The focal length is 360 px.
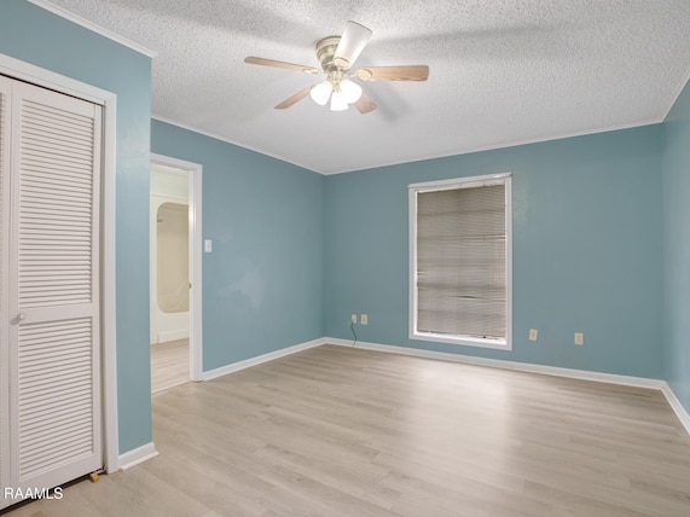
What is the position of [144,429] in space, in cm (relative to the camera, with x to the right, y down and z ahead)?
(-123, 105, 219)

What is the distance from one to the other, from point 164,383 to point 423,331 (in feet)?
9.82

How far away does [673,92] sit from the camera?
2.74 metres

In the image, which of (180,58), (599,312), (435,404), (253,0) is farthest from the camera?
(599,312)

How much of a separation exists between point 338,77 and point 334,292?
348 cm

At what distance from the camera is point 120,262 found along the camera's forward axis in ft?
6.77

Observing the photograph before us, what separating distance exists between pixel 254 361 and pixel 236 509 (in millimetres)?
2456

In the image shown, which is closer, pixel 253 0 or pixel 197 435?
pixel 253 0

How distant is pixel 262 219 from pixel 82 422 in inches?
109

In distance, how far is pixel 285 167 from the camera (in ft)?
15.2

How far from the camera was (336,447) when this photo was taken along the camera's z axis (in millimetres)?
2299

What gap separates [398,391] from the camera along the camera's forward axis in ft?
10.8

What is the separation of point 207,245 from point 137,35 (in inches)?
77.9

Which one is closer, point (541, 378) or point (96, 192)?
point (96, 192)

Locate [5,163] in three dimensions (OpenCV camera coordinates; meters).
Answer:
(-1.60, -0.45, 1.67)

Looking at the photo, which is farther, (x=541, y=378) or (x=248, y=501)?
(x=541, y=378)

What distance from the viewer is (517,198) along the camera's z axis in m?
3.98

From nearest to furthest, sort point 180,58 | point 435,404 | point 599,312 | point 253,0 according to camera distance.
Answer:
point 253,0 → point 180,58 → point 435,404 → point 599,312

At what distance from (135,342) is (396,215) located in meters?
3.42

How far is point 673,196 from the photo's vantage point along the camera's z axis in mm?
2969

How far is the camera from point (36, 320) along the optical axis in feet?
5.81

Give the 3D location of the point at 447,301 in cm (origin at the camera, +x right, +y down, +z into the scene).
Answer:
(127, 53, 444)

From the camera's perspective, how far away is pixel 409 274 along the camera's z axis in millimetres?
4655
